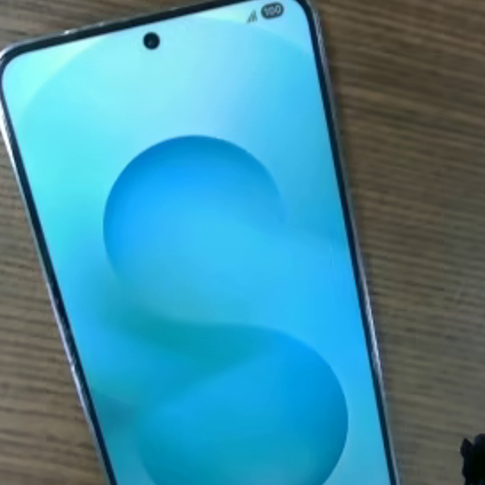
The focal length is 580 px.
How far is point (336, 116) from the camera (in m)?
0.129
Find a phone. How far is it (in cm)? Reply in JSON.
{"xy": [167, 118], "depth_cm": 12.4}
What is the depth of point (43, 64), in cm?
12.1
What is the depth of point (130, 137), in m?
0.125
